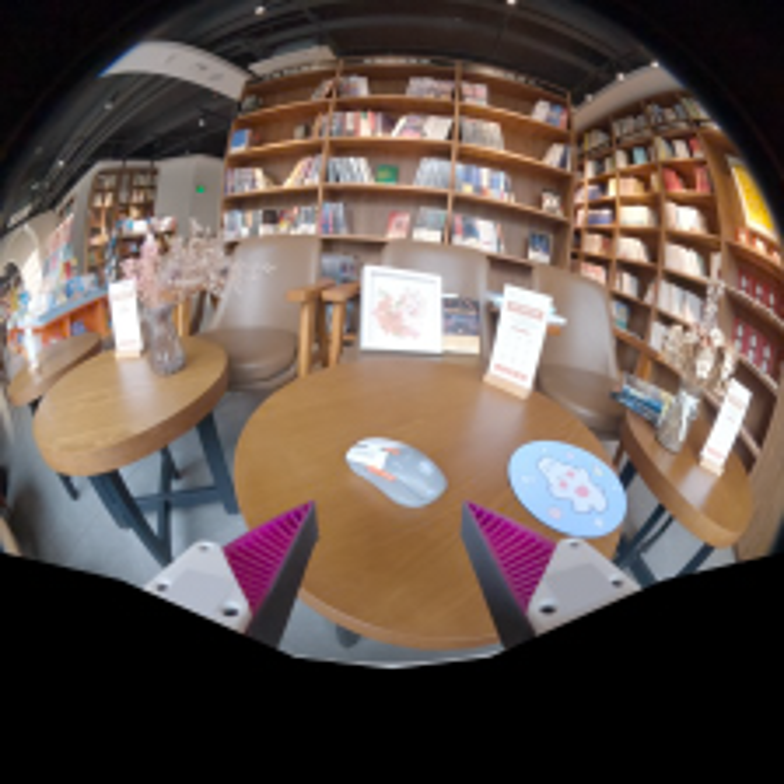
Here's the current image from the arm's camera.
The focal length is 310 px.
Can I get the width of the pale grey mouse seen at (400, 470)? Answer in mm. 57 mm.
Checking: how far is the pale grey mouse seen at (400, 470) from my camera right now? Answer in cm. 33.5 cm.
